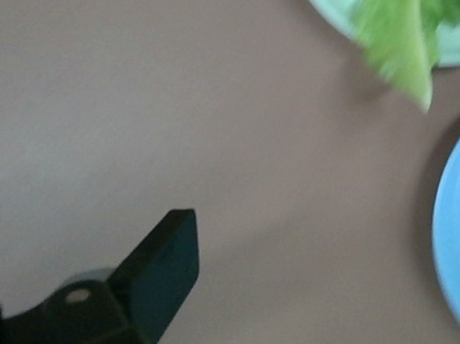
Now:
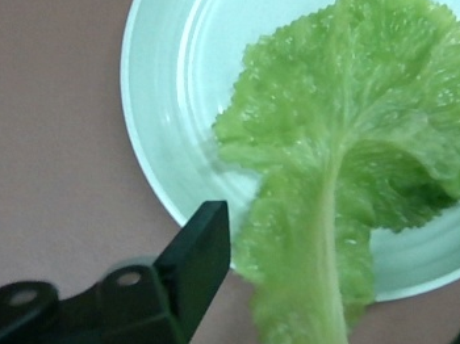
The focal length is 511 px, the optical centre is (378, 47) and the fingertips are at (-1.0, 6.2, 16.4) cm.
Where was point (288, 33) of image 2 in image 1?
out of view
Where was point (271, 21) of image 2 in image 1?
out of view
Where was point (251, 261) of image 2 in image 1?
[365, 31]
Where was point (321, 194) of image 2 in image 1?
out of view
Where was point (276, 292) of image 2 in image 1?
[382, 47]
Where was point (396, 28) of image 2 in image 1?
out of view
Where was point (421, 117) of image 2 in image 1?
out of view
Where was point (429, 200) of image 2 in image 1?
out of view
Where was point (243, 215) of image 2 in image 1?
[357, 4]
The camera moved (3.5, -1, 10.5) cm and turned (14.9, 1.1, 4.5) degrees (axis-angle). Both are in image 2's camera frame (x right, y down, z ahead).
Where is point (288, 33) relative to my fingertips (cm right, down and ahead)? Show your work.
In image 1: out of view, so can't triangulate
Depth ≈ 23.0 cm
Right of the camera = (x − centre x) × depth ÷ focal length = (288 − 378) × 23.0 ÷ 511 = -4.1 cm
Down from the camera = (y − centre y) × depth ÷ focal length = (33 − 47) × 23.0 ÷ 511 = -0.6 cm
Offset = (right, down, depth) − fingertips = (-4.1, -0.6, 23.0) − (-1.0, 6.2, 16.4) = (-3.1, -6.8, 6.6) cm
If I closed now, would that point be between the fingertips? no
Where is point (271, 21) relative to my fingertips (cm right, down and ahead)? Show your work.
In image 1: out of view, so can't triangulate
Depth ≈ 23.5 cm
Right of the camera = (x − centre x) × depth ÷ focal length = (271 − 378) × 23.5 ÷ 511 = -4.9 cm
Down from the camera = (y − centre y) × depth ÷ focal length = (21 − 47) × 23.5 ÷ 511 = -1.2 cm
Offset = (right, down, depth) − fingertips = (-4.9, -1.2, 23.5) − (-1.0, 6.2, 16.4) = (-3.9, -7.4, 7.1) cm
If I closed now, would that point be between the fingertips? no
